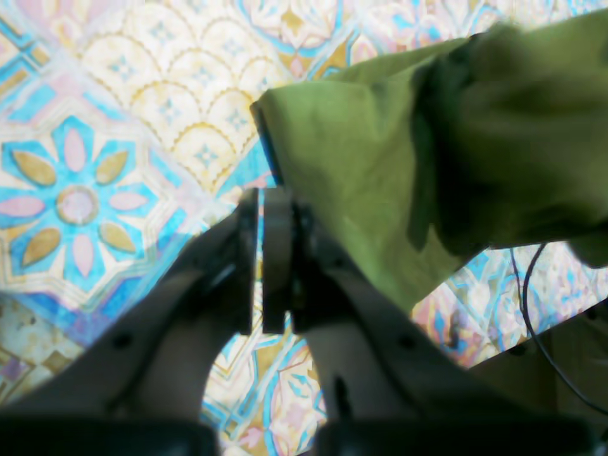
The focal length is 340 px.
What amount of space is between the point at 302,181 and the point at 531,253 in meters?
0.306

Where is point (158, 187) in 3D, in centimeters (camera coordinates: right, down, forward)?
(-7.2, -2.0, 16.3)

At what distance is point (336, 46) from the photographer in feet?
0.765

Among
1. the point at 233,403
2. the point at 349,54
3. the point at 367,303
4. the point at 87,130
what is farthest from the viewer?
the point at 349,54

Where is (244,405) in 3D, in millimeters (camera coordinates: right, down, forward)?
(-33, 96, 183)

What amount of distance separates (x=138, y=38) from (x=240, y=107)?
59 mm

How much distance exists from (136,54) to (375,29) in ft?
0.572

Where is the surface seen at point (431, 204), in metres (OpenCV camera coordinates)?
(0.095, -0.018, 0.270)

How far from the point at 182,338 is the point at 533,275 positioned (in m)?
0.409

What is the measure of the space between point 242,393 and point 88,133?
151mm

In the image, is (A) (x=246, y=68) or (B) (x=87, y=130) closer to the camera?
(B) (x=87, y=130)

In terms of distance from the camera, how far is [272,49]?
204mm

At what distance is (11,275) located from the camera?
12.7 centimetres

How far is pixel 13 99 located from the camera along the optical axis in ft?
0.428

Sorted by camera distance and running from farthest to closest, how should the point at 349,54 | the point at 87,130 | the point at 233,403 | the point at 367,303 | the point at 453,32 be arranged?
the point at 453,32
the point at 349,54
the point at 233,403
the point at 87,130
the point at 367,303

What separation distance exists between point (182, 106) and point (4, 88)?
73mm

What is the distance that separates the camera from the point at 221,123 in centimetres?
18.3

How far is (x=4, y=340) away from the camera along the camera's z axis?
0.411 ft

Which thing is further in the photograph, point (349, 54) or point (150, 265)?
point (349, 54)

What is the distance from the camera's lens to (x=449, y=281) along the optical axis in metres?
0.296

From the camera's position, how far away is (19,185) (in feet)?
0.427

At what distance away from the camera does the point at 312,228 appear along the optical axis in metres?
0.099

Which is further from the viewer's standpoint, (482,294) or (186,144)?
(482,294)
